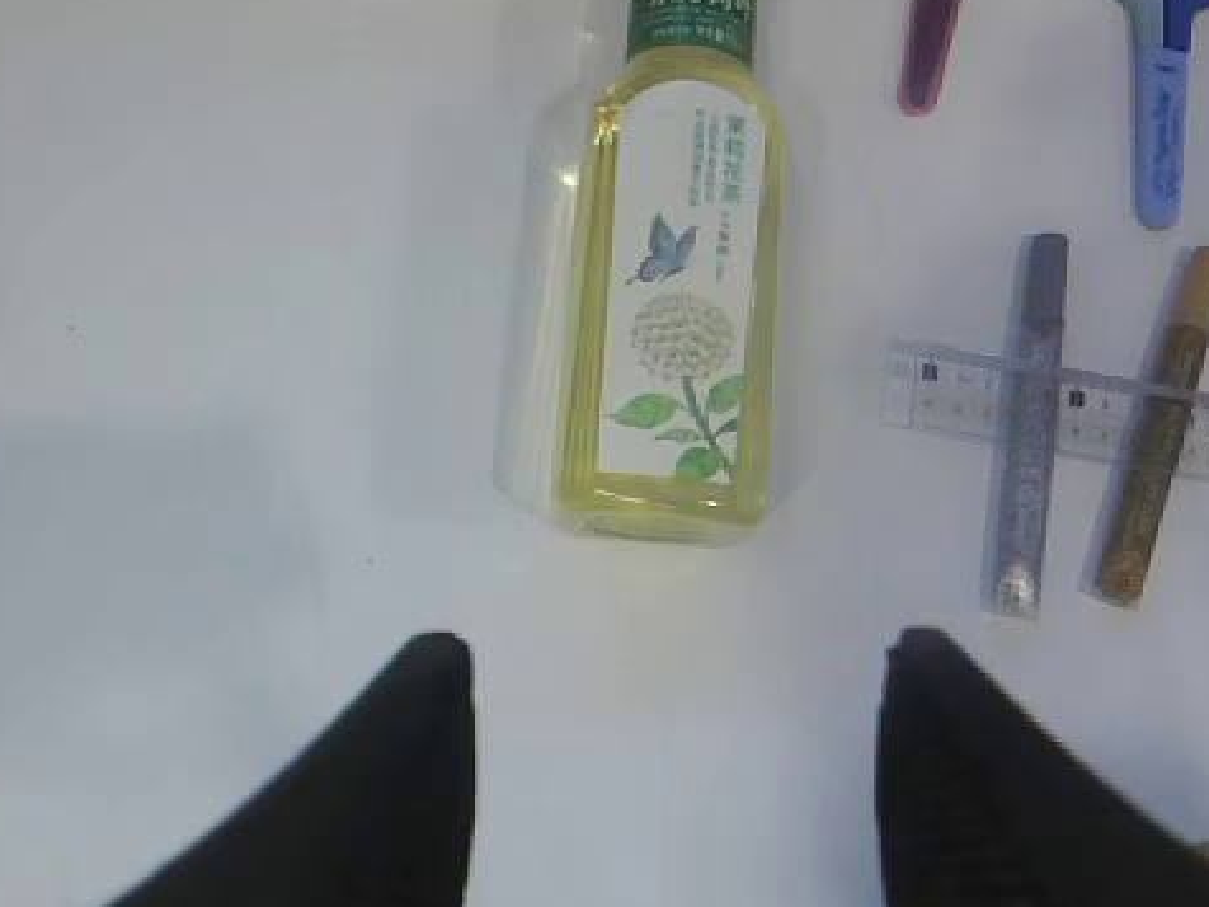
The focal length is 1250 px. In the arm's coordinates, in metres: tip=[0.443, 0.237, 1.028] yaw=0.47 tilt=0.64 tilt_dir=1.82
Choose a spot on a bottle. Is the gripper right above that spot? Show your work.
Bottle: pixel (669, 250)
Where the gripper would land: (528, 710)
Error right in the picture ≈ 0.031 m
Error up in the picture ≈ 0.125 m
Picture right, in the arm's axes = (cos(yaw), sin(yaw)) = (cos(0.47), sin(0.47)) = (0.892, 0.453)
Picture up, in the arm's axes = (-sin(yaw), cos(yaw)) = (-0.453, 0.892)
Move = error right * picture right + error up * picture up = 0.031 * (0.892, 0.453) + 0.125 * (-0.453, 0.892) = (-0.029, 0.126) m
Goal = tip + move = (0.443, 0.237) + (-0.029, 0.126) = (0.414, 0.363) m
Length of the move = sqrt((-0.029)^2 + 0.126^2) = 0.129 m
Lined up (within 0.02 m)? 0.129 >= 0.02, so no
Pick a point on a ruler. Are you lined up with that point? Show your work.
Ruler: pixel (1139, 417)
Where the gripper would land: (528, 710)
Error right in the picture ≈ 0.196 m
Error up in the picture ≈ 0.095 m
Picture right, in the arm's axes = (cos(yaw), sin(yaw)) = (cos(0.47), sin(0.47)) = (0.892, 0.453)
Picture up, in the arm's axes = (-sin(yaw), cos(yaw)) = (-0.453, 0.892)
Move = error right * picture right + error up * picture up = 0.196 * (0.892, 0.453) + 0.095 * (-0.453, 0.892) = (0.132, 0.174) m
Goal = tip + move = (0.443, 0.237) + (0.132, 0.174) = (0.575, 0.411) m
Length of the move = sqrt(0.132^2 + 0.174^2) = 0.218 m
Lined up (within 0.02 m)? 0.218 >= 0.02, so no
